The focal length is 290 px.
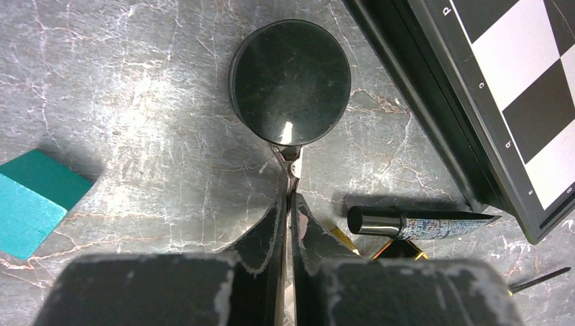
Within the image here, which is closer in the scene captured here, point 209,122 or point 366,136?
point 209,122

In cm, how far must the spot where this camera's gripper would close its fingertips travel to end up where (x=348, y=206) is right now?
3.9

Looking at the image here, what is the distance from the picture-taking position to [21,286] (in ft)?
0.43

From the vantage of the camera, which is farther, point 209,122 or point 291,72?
point 209,122

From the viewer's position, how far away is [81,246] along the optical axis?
0.433 feet

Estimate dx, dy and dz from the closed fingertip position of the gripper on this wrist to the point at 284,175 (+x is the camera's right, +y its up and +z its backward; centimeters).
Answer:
(-0.2, 1.3, 0.0)

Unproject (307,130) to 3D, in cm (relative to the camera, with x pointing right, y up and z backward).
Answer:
(0.6, 1.2, -10.9)

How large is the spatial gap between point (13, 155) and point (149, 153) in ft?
0.16

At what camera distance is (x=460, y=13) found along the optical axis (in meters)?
0.11

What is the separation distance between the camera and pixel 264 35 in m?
0.10

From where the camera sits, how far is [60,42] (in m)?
0.11

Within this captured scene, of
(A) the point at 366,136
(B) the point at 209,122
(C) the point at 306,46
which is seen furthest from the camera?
(A) the point at 366,136

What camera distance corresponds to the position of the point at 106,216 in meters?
0.13

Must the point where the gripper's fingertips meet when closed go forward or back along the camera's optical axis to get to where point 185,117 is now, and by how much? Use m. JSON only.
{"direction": "back", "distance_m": 0.021}

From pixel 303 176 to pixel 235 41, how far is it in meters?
0.07

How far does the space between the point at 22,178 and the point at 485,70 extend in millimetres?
178

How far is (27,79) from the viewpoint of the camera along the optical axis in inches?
4.28

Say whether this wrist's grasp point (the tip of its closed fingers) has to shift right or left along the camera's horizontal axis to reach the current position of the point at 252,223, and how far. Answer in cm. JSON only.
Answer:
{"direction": "left", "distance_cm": 1.9}

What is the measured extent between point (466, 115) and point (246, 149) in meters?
0.10

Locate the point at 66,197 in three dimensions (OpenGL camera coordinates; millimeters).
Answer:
(-83, -13, -107)

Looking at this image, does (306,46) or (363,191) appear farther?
(363,191)

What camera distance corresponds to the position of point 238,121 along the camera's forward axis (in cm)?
13.5

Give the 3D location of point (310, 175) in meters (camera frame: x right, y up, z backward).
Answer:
(0.009, -0.006, -0.154)

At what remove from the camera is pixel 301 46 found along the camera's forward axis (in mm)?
100

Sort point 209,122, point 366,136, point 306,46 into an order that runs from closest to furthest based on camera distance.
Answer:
point 306,46 < point 209,122 < point 366,136

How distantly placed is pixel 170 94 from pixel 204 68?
0.059ft

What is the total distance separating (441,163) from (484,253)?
92 mm
